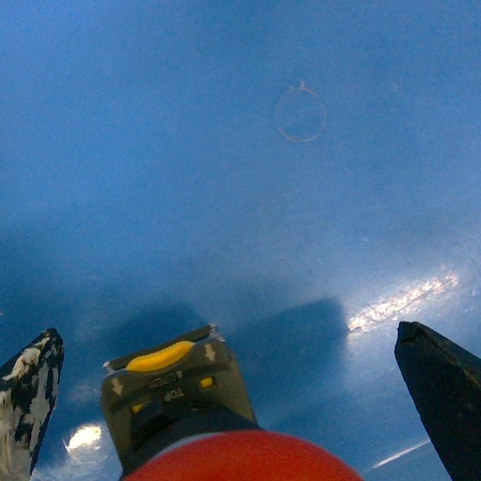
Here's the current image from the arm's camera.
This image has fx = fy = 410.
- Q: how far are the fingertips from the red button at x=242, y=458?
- I estimate 1.7 inches.
